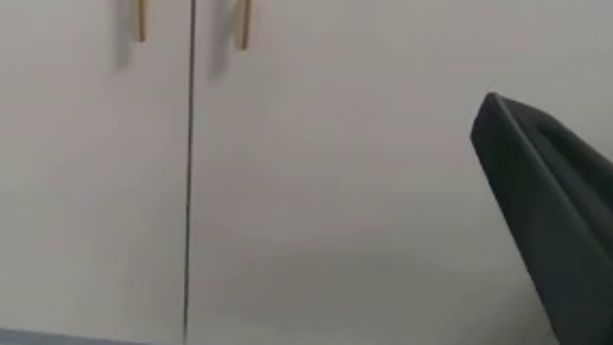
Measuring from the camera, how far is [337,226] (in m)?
0.695

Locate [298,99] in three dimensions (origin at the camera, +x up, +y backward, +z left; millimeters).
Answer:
(60, -591, 8)

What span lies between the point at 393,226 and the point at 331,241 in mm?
61

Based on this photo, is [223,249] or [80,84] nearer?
[80,84]

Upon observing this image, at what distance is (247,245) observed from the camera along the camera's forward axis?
2.315ft

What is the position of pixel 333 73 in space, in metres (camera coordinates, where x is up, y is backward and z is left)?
(0.079, -0.577, -0.019)

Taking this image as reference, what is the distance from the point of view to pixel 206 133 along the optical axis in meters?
0.607

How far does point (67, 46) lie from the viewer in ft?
1.755

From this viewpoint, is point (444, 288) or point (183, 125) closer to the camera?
point (183, 125)

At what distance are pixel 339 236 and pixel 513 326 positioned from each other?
243 millimetres

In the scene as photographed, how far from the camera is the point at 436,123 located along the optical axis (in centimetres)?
62.1

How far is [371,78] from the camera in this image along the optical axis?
58.2 centimetres

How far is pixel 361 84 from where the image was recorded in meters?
0.586

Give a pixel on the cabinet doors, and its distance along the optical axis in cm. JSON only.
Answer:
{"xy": [191, 39], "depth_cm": 54.3}

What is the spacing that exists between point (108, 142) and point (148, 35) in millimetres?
118

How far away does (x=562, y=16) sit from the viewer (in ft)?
1.837

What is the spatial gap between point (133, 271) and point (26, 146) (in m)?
0.188

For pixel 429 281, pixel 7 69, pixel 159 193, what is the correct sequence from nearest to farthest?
pixel 7 69 < pixel 159 193 < pixel 429 281
